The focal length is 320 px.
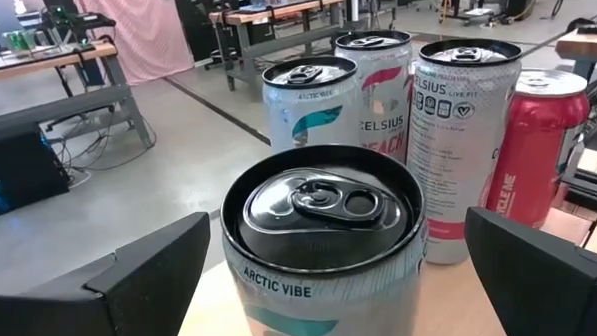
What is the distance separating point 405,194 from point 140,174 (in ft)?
8.489

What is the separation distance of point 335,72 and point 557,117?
0.147m

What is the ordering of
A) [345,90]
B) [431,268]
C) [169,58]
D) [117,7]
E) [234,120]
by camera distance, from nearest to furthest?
1. [345,90]
2. [431,268]
3. [234,120]
4. [117,7]
5. [169,58]

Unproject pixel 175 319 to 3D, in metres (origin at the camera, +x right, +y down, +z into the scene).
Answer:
(-0.032, 0.040, 0.084)

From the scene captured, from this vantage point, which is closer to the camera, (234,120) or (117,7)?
(234,120)

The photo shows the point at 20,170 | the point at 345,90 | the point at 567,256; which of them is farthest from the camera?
the point at 20,170

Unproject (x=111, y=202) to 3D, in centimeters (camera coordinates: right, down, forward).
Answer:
(-124.2, 22.9, 214.7)

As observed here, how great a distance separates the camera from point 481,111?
17.5 cm

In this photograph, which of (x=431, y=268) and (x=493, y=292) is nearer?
(x=493, y=292)

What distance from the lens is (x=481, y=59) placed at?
17.7 cm

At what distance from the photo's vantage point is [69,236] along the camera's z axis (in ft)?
6.232

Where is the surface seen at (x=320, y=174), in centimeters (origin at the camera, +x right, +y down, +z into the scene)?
(0.8, 0.2, 12.4)

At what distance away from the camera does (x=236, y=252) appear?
10.5 cm

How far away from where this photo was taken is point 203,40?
171.30 inches

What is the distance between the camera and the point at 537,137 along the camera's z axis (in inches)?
8.26

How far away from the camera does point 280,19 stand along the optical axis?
345.5 centimetres

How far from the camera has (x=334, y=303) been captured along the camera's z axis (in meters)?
0.095

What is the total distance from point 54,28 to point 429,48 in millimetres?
3188

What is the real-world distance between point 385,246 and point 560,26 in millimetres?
5236

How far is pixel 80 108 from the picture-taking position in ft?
8.060

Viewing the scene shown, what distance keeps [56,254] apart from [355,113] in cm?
217.5

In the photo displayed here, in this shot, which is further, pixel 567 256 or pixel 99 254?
pixel 99 254

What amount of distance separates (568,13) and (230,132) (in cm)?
480.9
